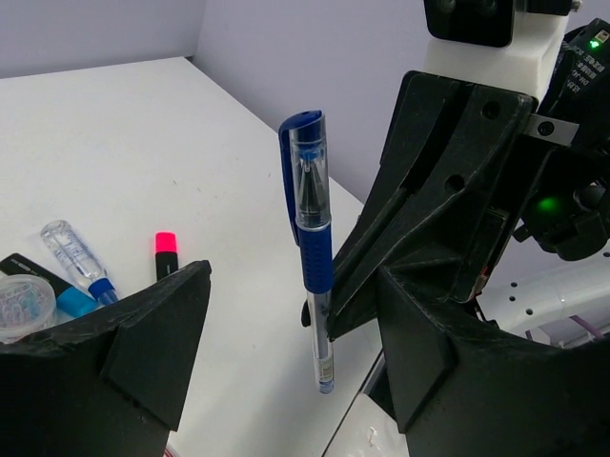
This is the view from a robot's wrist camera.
### How much farther from the camera is the point at x=51, y=290 than the point at x=52, y=329?
A: 49.2 cm
B: 26.8 cm
B: 26.8 cm

### How far is it from the pink-black highlighter at x=165, y=253 over to the point at x=51, y=290?
A: 9.0 cm
B: 13.9 cm
B: 13.9 cm

### Is the pink-black highlighter at x=165, y=253 nearer to the camera than the point at x=426, y=227, or the other way round?
A: the point at x=426, y=227
B: the pink-black highlighter at x=165, y=253
A: the point at x=426, y=227

### how about the point at x=487, y=167, is it farther than 10 cm from the camera
A: Yes
B: No
A: Yes

### I'd like to know the distance between the point at x=10, y=206 and the point at x=52, y=329.
A: 24.2 cm
B: 90.1 cm
C: 46.7 cm
D: 173.7 cm
C: 46.7 cm

### How far does the camera sit from the point at x=10, y=206?
A: 44.0 cm
B: 212.0 cm
C: 96.6 cm
A: 44.0 cm

### For my depth test, please say which of the point at x=65, y=309 and the point at x=153, y=432 is the farther object.
A: the point at x=65, y=309
B: the point at x=153, y=432
A: the point at x=65, y=309

### How much distance lies between the point at x=153, y=432 and the point at x=487, y=167, point to point?
A: 4.4 cm
B: 10.1 cm
C: 15.3 cm
D: 6.7 cm
C: 15.3 cm

